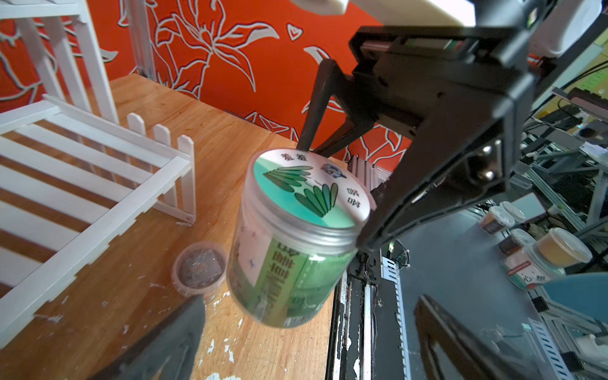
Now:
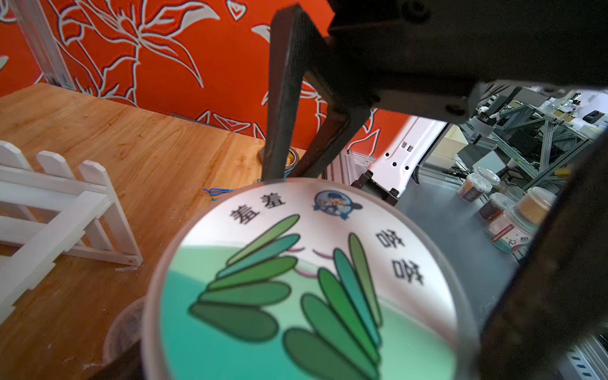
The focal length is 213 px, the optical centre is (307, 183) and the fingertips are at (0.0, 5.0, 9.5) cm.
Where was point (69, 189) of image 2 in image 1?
[167, 154]
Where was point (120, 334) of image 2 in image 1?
[182, 265]
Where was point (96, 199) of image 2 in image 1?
[183, 163]
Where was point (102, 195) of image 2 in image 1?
[187, 161]
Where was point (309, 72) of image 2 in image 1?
[335, 95]
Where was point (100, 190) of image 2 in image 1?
[186, 157]
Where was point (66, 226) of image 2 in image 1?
[165, 177]
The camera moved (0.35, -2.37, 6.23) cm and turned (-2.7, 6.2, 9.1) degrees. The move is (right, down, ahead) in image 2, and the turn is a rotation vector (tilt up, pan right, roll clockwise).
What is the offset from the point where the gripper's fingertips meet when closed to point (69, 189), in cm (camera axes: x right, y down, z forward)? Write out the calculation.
Same point in image 1: (167, 154)
Lens distortion: small
Corrected for the turn = (167, 154) rotated by (2.7, -6.2, -9.1) degrees = (126, 167)
Parallax in x = 126 − 69 = 57 px
Pixels from centre = 126 − 307 = -181 px
Depth = (focal length × move right − pixels from centre × move ahead) ÷ parallax = (213 × 0.35 − (-181) × 6.23) ÷ 57 = (74.55 − (-1127.63)) ÷ 57 = 1202.18 ÷ 57 = 21.1 cm
Right of the camera = (x − centre x) × depth ÷ focal length = (69 − 307) × 21.1 ÷ 213 = -23.6 cm
Down from the camera = (y − centre y) × depth ÷ focal length = (189 − 183) × 21.1 ÷ 213 = 0.6 cm
From the fingertips = (right, down, depth) − fingertips = (-23.6, 0.6, 21.1) − (0.0, 5.0, 9.5) = (-23.6, -4.4, 11.6) cm
Between the fingers? no
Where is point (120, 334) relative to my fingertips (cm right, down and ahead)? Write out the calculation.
Same point in image 1: (182, 265)
Lens distortion: small
Corrected for the turn = (182, 265) rotated by (2.7, -6.2, -9.1) degrees = (167, 280)
Parallax in y = 280 − 334 = -54 px
Pixels from centre = 280 − 183 = 97 px
Depth = (focal length × move down − pixels from centre × move ahead) ÷ parallax = (213 × (-2.37) − 97 × 6.23) ÷ (-54) = (-504.81 − 604.31) ÷ (-54) = -1109.12 ÷ (-54) = 20.5 cm
Right of the camera ≈ -18.0 cm
Down from the camera ≈ 13.6 cm
From the fingertips = (right, down, depth) − fingertips = (-18.0, 13.6, 20.5) − (0.0, 5.0, 9.5) = (-18.0, 8.6, 11.0) cm
Between the fingers? no
